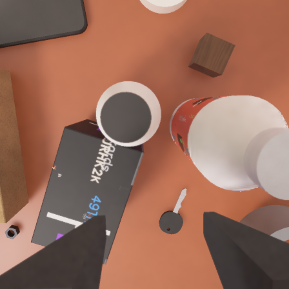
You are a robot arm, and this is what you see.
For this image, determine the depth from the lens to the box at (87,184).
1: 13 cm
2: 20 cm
2
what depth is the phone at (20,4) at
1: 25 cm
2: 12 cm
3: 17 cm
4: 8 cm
1
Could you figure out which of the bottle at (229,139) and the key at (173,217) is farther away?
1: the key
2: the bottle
1
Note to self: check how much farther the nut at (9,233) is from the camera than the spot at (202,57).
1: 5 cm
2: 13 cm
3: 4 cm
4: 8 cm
1
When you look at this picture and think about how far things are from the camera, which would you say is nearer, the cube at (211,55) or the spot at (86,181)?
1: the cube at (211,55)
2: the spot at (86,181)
2
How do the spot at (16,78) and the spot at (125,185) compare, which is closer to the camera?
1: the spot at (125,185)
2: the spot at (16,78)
1
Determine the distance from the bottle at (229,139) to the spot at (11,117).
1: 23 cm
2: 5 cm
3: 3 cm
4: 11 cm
1
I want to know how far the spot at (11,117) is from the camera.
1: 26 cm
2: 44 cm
1
